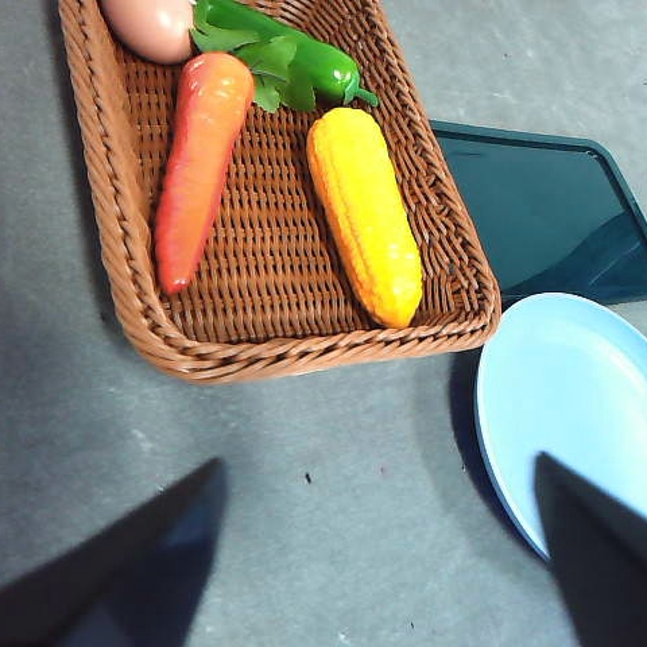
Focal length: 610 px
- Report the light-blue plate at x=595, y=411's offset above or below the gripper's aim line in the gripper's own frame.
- 136 mm down
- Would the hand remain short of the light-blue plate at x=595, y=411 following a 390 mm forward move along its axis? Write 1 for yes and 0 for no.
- 0
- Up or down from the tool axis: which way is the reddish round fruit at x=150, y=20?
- up
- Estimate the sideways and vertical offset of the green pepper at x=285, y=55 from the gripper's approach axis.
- 59 mm to the left, then 93 mm up
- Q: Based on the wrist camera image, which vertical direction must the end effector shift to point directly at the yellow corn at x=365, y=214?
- up
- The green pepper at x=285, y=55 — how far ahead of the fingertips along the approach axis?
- around 297 mm
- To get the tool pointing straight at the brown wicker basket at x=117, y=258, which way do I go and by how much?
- 105 mm to the left, then 11 mm up
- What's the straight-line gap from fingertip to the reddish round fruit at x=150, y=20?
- around 317 mm
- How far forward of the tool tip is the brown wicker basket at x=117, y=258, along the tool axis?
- around 131 mm
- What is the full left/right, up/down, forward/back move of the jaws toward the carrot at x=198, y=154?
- 94 mm to the left, then 43 mm up, then 217 mm forward
